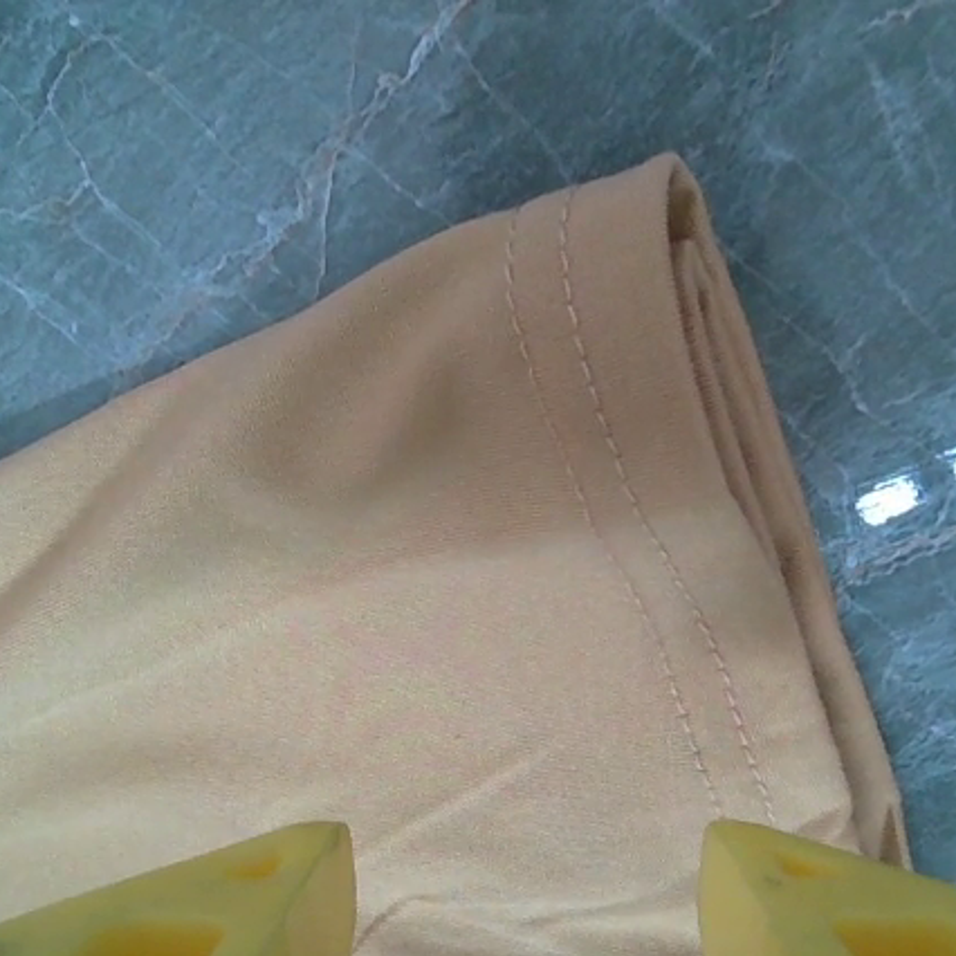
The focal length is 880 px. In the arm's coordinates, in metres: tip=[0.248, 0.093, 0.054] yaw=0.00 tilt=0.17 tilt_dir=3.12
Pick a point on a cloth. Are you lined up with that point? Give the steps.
Cloth: at (447, 571)
Where the gripper would land: (563, 691)
Gap right in the picture ≈ -0.016 m
Gap up in the picture ≈ 0.018 m
Picture right, in the arm's axes = (cos(yaw), sin(yaw)) = (cos(0.00), sin(0.00)) = (1.000, 0.000)
Picture up, in the arm's axes = (-sin(yaw), cos(yaw)) = (0.000, 1.000)
Move = gap right × picture right + gap up × picture up = -0.016 × (1.000, 0.000) + 0.018 × (0.000, 1.000) = (-0.016, 0.018) m
New position = tip + move = (0.248, 0.093) + (-0.016, 0.018) = (0.232, 0.111) m
Length of the move = √((-0.016)² + 0.018²) = 0.024 m
Lined up (within 0.02 m)? 0.024 ≥ 0.02, so no
